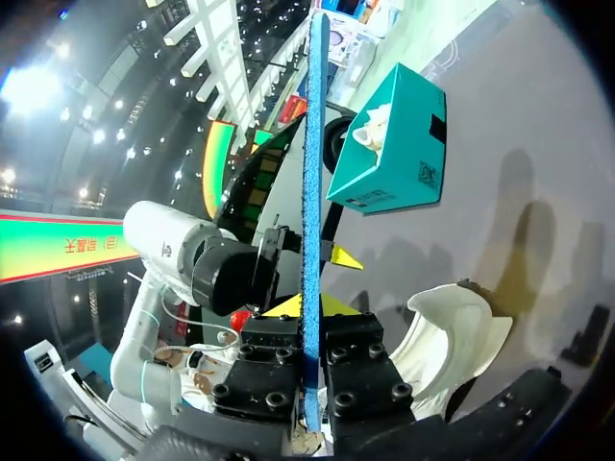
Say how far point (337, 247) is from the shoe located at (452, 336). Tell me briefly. The distance is about 5.6 in.
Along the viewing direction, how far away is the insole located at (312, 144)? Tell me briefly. It's roughly 2.9 in from the lens.
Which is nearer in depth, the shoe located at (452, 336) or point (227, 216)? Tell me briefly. I'd say the shoe located at (452, 336).
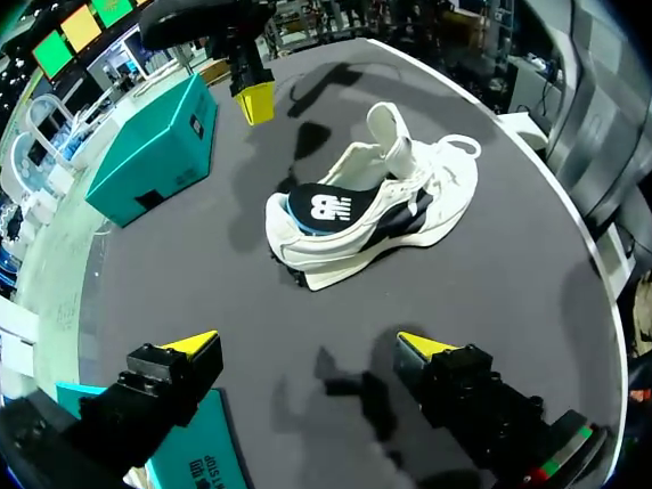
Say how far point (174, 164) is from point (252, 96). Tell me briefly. The distance is about 12.6 in.
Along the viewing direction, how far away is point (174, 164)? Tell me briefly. It's roughly 15.2 in from the lens.
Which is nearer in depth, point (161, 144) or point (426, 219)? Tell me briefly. I'd say point (426, 219).
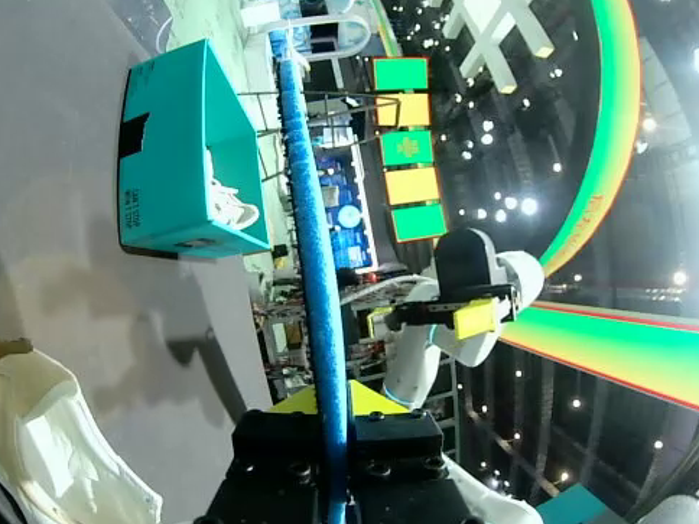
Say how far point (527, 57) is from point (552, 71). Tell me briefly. The distance is about 24.5 in.
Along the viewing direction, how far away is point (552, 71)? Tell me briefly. It's roughly 130.7 in from the lens.
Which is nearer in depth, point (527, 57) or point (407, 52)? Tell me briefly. I'd say point (527, 57).
